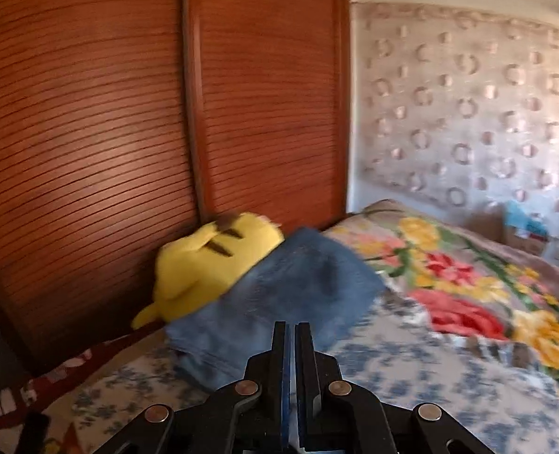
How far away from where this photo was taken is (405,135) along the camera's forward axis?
2.09m

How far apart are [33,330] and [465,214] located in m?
2.48

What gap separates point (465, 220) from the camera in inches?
76.38

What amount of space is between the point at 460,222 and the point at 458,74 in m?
1.11

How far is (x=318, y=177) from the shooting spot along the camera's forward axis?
3.977 feet

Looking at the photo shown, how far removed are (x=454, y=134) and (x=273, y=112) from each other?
5.140 feet

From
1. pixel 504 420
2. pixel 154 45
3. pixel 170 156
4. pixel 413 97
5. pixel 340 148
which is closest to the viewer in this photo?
pixel 504 420

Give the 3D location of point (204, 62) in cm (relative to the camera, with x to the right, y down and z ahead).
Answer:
(-20.0, -44.4, 69.5)

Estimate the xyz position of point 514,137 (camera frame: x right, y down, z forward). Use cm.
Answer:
(155.6, -66.5, 148.3)

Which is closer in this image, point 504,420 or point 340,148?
point 504,420

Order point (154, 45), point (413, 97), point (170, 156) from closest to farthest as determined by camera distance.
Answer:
point (154, 45)
point (170, 156)
point (413, 97)

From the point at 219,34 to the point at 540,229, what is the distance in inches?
86.09

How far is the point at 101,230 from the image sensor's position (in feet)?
2.13

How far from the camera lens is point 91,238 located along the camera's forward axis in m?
0.63

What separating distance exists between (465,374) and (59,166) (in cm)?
94.9

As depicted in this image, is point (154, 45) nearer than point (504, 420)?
No

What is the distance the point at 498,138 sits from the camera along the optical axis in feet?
5.17

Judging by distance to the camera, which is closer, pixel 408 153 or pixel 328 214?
pixel 328 214

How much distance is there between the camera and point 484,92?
1.53 m

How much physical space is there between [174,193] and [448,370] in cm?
78.1

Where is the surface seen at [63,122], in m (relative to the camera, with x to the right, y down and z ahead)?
(-0.472, -0.247, 0.503)

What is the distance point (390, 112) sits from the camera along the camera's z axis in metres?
2.10

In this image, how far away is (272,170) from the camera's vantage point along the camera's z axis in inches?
38.99
